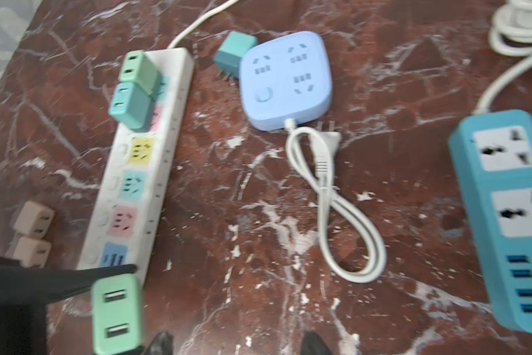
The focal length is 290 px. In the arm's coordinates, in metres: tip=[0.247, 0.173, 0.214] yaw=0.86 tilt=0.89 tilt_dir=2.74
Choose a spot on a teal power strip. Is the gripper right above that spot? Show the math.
Teal power strip: at (525, 222)
Spot straight below the gripper: (307, 312)
Error right in the picture: about 0.170 m
Error up in the picture: about 0.061 m
Picture right, in the arm's axes = (cos(yaw), sin(yaw)) = (cos(0.86), sin(0.86)) = (0.652, 0.758)
Picture up, in the arm's axes = (-sin(yaw), cos(yaw)) = (-0.758, 0.652)
Move = error right * picture right + error up * picture up = 0.170 * (0.652, 0.758) + 0.061 * (-0.758, 0.652) = (0.065, 0.169) m
Target = tip + move = (0.247, 0.173) + (0.065, 0.169) = (0.312, 0.342) m
Distance to move = sqrt(0.065^2 + 0.169^2) = 0.181 m
Lined up (within 0.02 m)? 0.181 >= 0.02, so no
